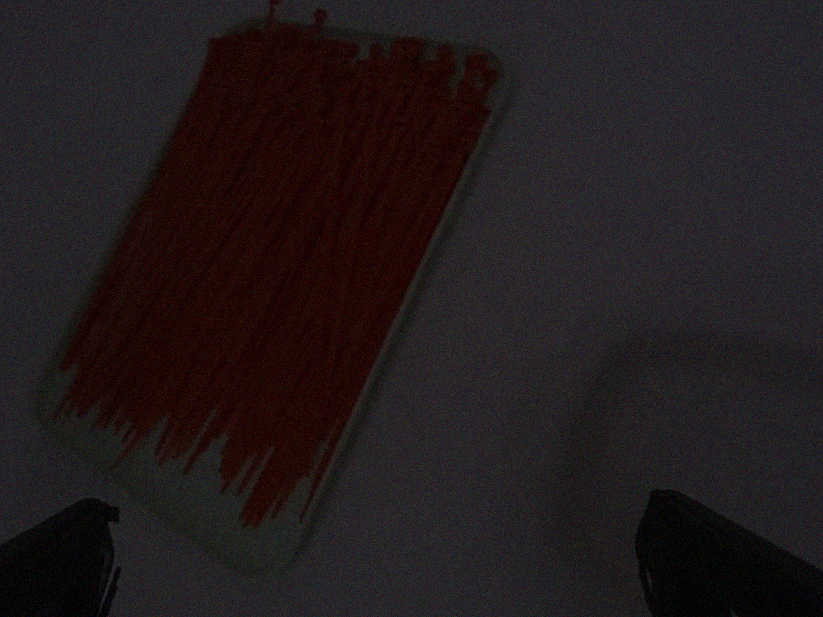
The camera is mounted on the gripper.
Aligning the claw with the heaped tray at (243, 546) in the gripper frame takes 0.08 m left and 0.20 m down.
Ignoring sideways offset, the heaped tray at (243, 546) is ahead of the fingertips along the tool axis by 0.18 m.
